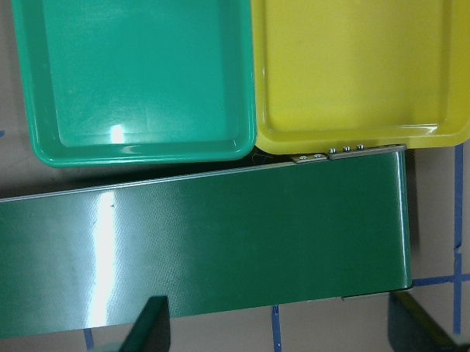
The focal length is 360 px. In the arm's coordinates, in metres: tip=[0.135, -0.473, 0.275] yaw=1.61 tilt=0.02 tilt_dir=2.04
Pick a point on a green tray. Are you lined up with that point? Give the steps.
Green tray: pixel (136, 73)
Where the gripper would land: (258, 206)
Offset right in the image ≈ -0.133 m
Offset up in the image ≈ 0.147 m
Image right, in the arm's axes = (cos(yaw), sin(yaw)) = (cos(1.61), sin(1.61)) = (-0.039, 0.999)
Image up, in the arm's axes = (-sin(yaw), cos(yaw)) = (-0.999, -0.039)
Move = offset right · image right + offset up · image up = -0.133 · (-0.039, 0.999) + 0.147 · (-0.999, -0.039) = (-0.142, -0.139) m
Goal = tip + move = (0.135, -0.473) + (-0.142, -0.139) = (-0.007, -0.612) m
Length of the move = √((-0.142)² + (-0.139)²) = 0.199 m
Lined up (within 0.02 m)? 0.199 ≥ 0.02, so no
